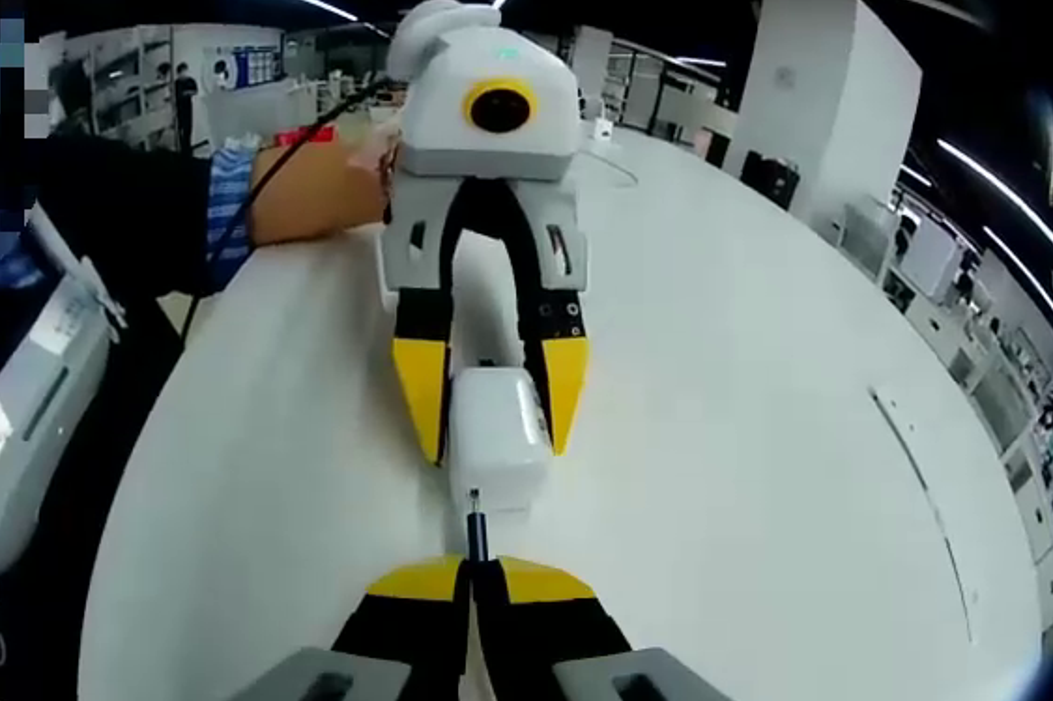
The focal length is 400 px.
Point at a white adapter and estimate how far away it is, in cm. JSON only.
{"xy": [498, 442], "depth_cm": 13.9}
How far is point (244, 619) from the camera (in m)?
0.11
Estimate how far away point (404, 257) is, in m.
0.16
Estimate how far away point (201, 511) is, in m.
0.13
